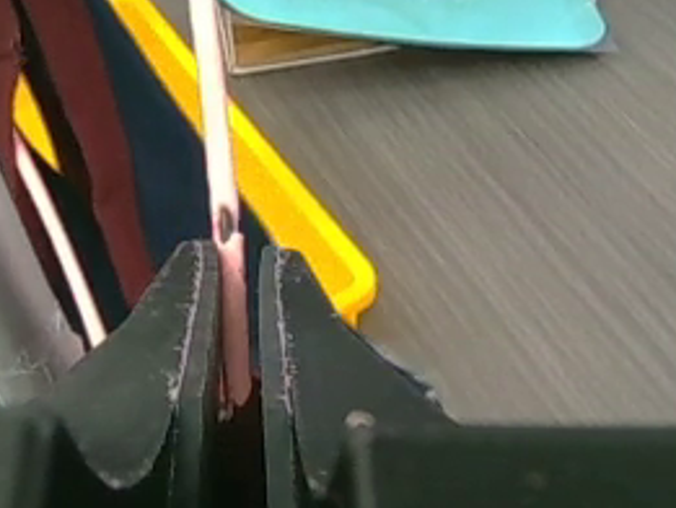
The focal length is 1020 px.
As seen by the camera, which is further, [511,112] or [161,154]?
[511,112]

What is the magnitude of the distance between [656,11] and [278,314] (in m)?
0.78

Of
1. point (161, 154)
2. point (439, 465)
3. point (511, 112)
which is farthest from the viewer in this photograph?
point (511, 112)

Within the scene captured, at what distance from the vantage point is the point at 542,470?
3.5 centimetres

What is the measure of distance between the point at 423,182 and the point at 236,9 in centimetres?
18.1

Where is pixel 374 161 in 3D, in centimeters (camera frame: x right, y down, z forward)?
(2.6, -6.8, 73.8)

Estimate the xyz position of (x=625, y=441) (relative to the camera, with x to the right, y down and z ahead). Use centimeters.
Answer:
(1.0, 0.6, 3.6)

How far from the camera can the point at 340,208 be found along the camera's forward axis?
2.342 feet

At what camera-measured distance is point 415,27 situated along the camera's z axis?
0.75 metres

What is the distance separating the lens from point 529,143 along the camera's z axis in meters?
0.74

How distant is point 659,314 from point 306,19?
310 millimetres

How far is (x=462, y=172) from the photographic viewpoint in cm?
72.5

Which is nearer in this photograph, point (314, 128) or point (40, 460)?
point (40, 460)

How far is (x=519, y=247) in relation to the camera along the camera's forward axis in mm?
679

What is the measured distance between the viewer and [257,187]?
69.3 cm

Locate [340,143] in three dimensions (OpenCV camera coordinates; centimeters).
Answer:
(0.1, -8.3, 75.3)

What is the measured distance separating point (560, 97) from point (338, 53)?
0.18 metres

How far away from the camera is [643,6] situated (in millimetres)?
824

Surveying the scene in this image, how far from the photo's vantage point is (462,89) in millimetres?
778

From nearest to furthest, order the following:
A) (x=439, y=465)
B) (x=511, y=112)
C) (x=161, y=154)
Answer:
(x=439, y=465) < (x=161, y=154) < (x=511, y=112)

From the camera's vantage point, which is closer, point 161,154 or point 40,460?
point 40,460

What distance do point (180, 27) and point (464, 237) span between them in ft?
1.10
